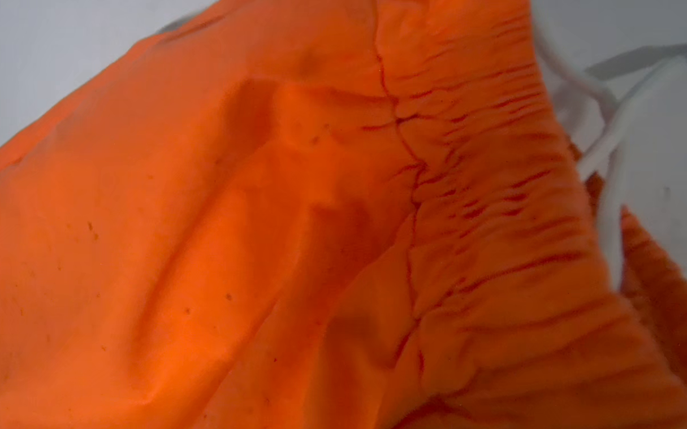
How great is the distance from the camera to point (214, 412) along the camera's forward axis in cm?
14.1

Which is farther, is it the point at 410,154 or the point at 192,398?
the point at 192,398

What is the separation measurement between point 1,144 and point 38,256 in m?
0.093

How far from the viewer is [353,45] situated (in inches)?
5.39

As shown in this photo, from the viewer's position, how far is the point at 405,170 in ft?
0.439

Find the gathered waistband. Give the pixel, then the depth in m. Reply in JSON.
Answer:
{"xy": [500, 194], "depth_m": 0.113}

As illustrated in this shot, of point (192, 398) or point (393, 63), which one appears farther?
point (192, 398)

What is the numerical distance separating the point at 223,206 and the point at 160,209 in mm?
29

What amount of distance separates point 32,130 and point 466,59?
0.220 m

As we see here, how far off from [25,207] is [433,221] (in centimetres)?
19.5

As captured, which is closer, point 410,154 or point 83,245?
point 410,154

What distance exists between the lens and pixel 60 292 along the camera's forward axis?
0.173m

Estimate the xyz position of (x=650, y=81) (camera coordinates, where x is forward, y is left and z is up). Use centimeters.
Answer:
(14.1, -10.2, 4.1)

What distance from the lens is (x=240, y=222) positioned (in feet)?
0.487

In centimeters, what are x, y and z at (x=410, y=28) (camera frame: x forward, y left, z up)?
(13.3, -2.2, 5.7)

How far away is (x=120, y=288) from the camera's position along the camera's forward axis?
15.9 centimetres

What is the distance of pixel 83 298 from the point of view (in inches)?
6.56

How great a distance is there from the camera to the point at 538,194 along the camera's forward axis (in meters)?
0.108
